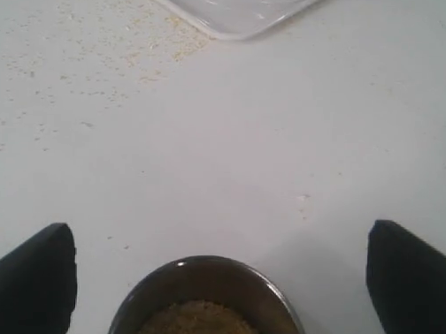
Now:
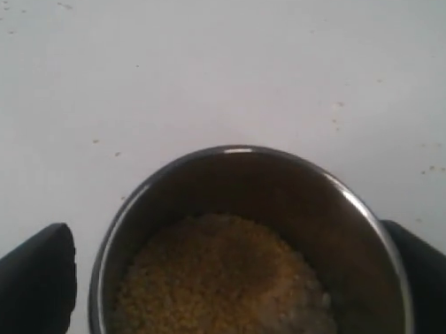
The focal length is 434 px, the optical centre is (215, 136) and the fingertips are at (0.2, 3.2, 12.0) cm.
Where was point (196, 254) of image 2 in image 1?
out of view
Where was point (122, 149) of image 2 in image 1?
[129, 242]
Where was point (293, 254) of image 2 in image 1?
[251, 331]
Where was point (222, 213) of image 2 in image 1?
[199, 300]
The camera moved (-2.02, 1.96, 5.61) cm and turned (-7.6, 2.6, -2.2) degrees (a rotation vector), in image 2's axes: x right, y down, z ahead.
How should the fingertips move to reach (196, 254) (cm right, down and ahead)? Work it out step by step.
Match in image 1: out of view, so can't triangulate
Depth by eye ~ 12.9 cm
Right of the camera = (x - centre x) * depth / focal length = (196 - 215) * 12.9 / 434 = -0.6 cm
Down from the camera = (y - centre y) * depth / focal length = (254 - 136) * 12.9 / 434 = 3.5 cm
Offset = (right, down, depth) - fingertips = (-0.6, 3.5, 12.9) - (0.2, 3.2, 12.0) = (-0.8, 0.3, 0.9) cm
Between the fingers? maybe
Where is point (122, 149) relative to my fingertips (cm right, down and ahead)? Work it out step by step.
Match in image 1: (129, 242)
Lens distortion: small
Without the rotation = (129, 242) rotated by (7.6, -2.6, 2.2) degrees = (108, 180)
Parallax in y = 180 - 149 = 31 px
Pixels from centre = 180 - 136 = 44 px
Depth = (focal length * move down - pixels from centre * move ahead) / parallax = (434 * 1.96 - 44 * 5.61) / 31 = (850.64 - 246.84) / 31 = 603.8 / 31 = 19.5 cm
Right of the camera = (x - centre x) * depth / focal length = (122 - 215) * 19.5 / 434 = -4.2 cm
Down from the camera = (y - centre y) * depth / focal length = (149 - 136) * 19.5 / 434 = 0.6 cm
Offset = (right, down, depth) - fingertips = (-4.2, 0.6, 19.5) - (0.2, 3.2, 12.0) = (-4.4, -2.6, 7.5) cm
Between the fingers? no
